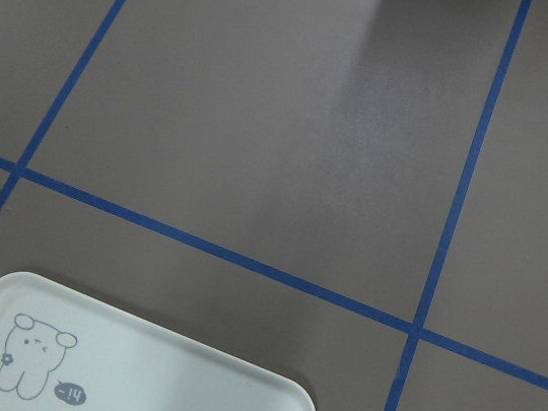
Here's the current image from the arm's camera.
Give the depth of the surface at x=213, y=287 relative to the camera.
16.9in
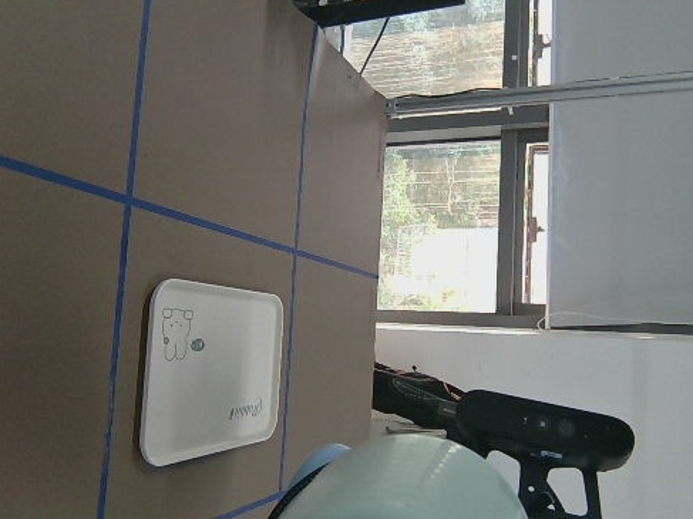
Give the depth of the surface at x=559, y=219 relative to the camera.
98.0in
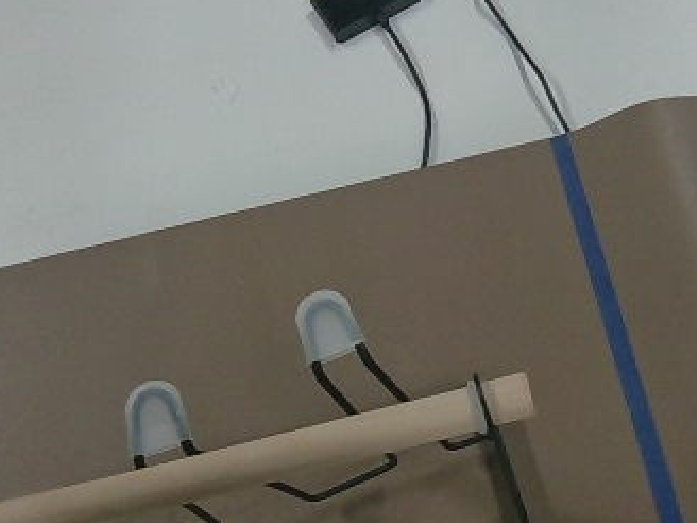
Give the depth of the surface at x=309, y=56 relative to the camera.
28.9in
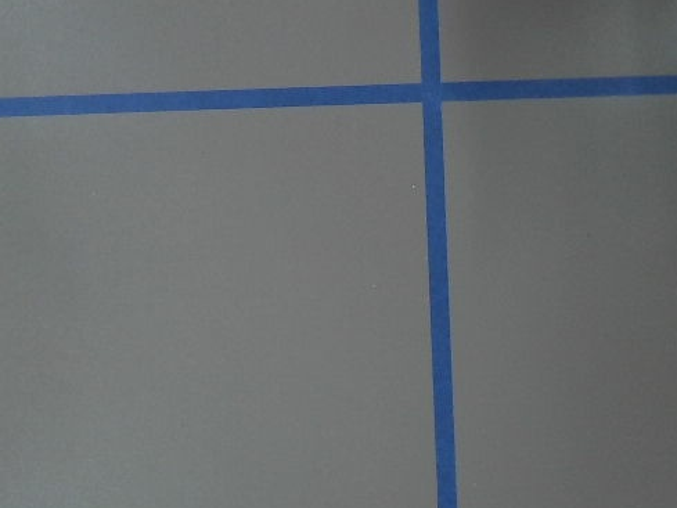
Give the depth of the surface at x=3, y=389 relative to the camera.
12.9in
